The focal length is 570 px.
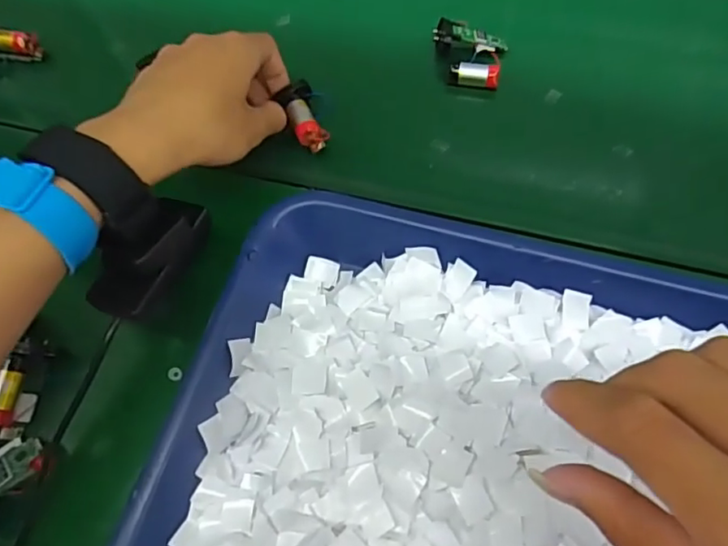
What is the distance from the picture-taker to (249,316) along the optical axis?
1.066ft

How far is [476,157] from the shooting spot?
0.39m

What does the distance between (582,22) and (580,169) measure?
127 mm

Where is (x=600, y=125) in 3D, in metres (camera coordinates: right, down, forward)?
(0.164, -0.102, 0.385)

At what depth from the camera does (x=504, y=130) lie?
395mm

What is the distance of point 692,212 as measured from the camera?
35.5cm

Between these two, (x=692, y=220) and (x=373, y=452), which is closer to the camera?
(x=373, y=452)

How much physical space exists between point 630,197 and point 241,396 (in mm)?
272

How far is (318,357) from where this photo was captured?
318 millimetres

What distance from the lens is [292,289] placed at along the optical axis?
1.132ft

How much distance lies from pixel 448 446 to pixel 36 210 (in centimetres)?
21.5

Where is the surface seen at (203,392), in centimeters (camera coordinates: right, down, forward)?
(-8.2, 6.1, 30.1)

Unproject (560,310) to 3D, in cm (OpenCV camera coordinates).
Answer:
(11.1, 2.1, 31.7)

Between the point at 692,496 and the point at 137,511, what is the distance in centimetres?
24.1

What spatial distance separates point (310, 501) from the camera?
0.29m

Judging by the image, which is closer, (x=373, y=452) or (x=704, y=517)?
(x=704, y=517)

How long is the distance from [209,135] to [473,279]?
0.16m

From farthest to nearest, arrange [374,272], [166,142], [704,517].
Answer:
[374,272] → [166,142] → [704,517]

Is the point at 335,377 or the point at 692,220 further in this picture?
the point at 692,220

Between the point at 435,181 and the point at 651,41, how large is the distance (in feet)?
0.64

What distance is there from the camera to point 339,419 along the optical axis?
0.31m

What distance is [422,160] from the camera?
1.281ft

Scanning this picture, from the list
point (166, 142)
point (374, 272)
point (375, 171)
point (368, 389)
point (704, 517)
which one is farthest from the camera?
point (375, 171)
